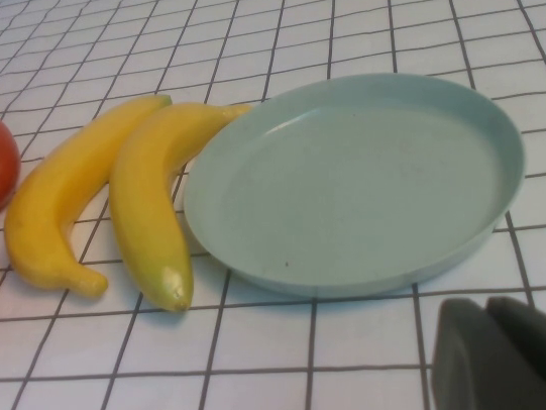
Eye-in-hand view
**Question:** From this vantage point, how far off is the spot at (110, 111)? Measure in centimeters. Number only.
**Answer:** 42.2

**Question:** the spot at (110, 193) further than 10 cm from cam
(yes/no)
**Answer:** yes

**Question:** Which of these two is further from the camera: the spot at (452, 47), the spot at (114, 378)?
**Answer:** spot at (452, 47)

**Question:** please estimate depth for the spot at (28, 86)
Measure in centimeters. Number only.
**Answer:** 57.4

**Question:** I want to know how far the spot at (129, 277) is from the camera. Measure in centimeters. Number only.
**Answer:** 34.6

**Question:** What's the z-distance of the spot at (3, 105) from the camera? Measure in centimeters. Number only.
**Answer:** 55.6

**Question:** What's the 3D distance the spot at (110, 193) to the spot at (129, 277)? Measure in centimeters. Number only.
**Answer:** 4.9

